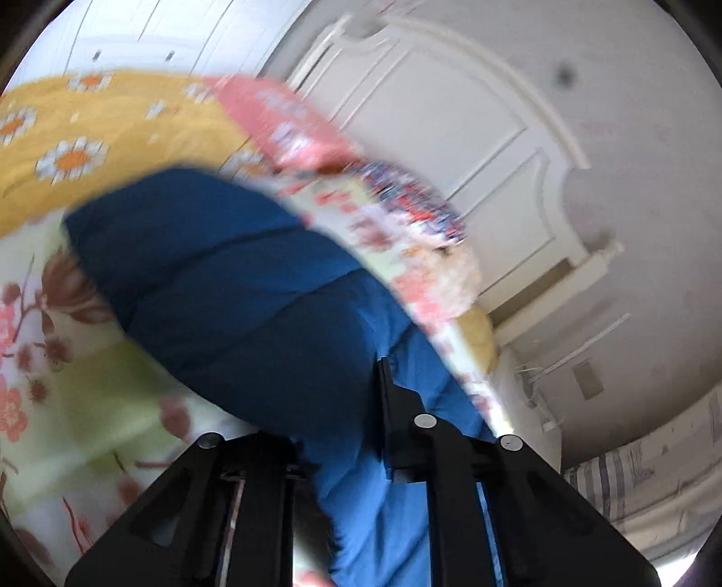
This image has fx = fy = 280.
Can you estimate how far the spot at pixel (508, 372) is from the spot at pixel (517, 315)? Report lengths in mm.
It's about 203 mm.

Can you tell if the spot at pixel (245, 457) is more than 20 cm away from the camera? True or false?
False

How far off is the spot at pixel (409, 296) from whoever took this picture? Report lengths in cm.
That's 26.1 cm.

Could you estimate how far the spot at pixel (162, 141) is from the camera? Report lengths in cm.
That's 48.1 cm.

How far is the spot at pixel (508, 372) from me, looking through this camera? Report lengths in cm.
83.2 cm from the camera.

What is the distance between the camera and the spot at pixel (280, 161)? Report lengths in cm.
It's 70.1 cm away.

